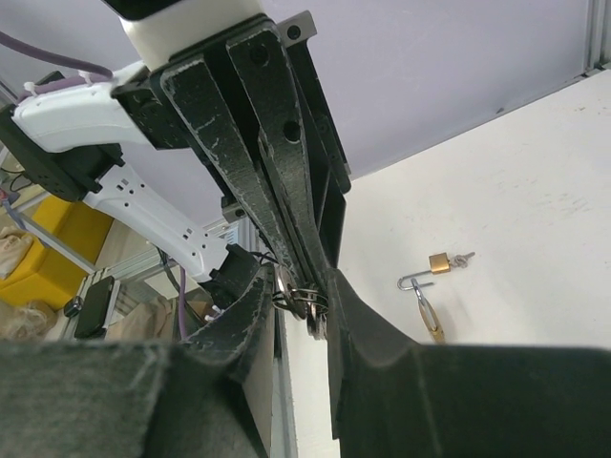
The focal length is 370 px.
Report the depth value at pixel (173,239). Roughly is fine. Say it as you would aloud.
fifty-two centimetres
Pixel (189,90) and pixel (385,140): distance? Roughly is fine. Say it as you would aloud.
seventy-two centimetres
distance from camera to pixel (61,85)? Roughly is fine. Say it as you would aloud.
thirty-seven centimetres
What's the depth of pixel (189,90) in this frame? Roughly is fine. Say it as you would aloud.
fifteen centimetres
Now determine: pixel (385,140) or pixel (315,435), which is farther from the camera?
pixel (385,140)
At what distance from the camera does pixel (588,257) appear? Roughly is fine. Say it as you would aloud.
forty-seven centimetres
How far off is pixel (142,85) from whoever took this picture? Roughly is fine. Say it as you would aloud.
twenty-seven centimetres
